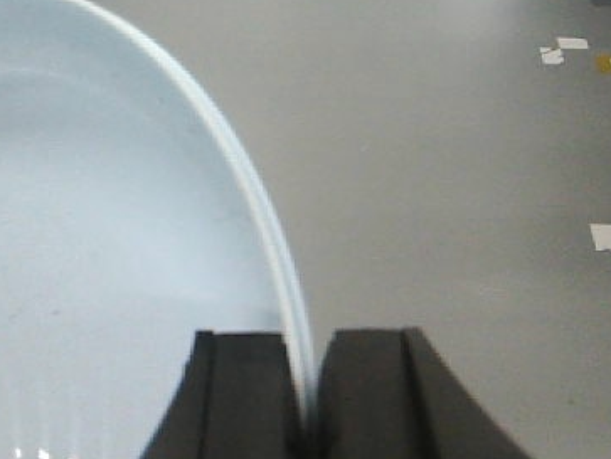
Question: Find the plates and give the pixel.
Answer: (4, 293)

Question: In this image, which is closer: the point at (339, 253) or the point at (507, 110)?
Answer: point at (339, 253)

